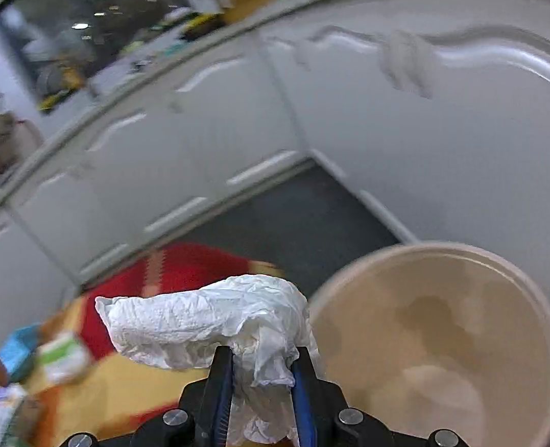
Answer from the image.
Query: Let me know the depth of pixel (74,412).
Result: From the viewpoint of this photo, pixel (74,412) is 233 mm away.
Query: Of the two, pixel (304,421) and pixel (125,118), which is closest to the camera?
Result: Between pixel (304,421) and pixel (125,118), the one more in the foreground is pixel (304,421).
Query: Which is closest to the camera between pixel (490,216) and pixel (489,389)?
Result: Of pixel (489,389) and pixel (490,216), the one nearer the lens is pixel (489,389).
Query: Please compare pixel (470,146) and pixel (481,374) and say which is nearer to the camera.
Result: Comparing pixel (470,146) and pixel (481,374), the smaller distance from the camera belongs to pixel (481,374).
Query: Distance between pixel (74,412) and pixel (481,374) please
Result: Straight-line distance, pixel (74,412) to pixel (481,374): 512 mm.
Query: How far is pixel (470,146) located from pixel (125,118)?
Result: A string stretched from pixel (470,146) to pixel (125,118) would measure 1242 mm.
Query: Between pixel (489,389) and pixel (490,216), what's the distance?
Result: The distance from pixel (489,389) to pixel (490,216) is 258 mm.
